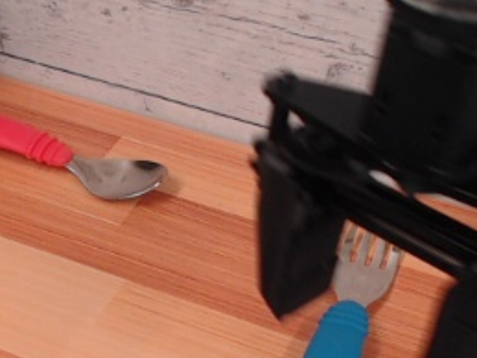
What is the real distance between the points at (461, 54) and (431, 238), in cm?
5.5
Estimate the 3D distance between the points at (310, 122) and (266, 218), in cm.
3.2
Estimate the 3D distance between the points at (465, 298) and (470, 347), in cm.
1.5
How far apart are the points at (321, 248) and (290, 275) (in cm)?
1.5
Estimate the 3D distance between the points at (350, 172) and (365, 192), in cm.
1.0
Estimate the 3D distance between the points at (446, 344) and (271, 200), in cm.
6.3
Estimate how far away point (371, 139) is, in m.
0.289
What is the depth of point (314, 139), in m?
0.315
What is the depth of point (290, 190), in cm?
31.2
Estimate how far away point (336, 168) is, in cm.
31.7
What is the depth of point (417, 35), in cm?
26.7
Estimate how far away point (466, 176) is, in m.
0.282
